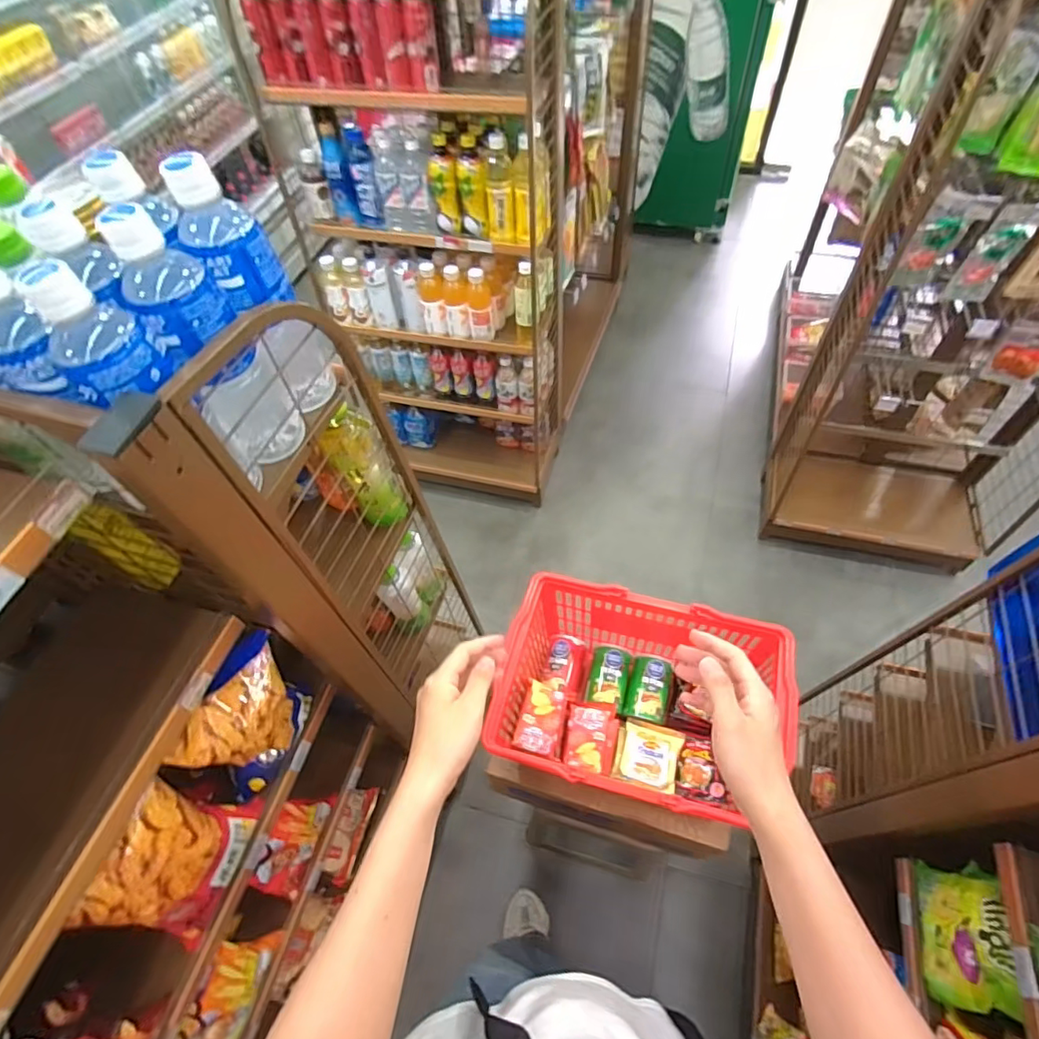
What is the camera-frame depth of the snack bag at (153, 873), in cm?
61.1
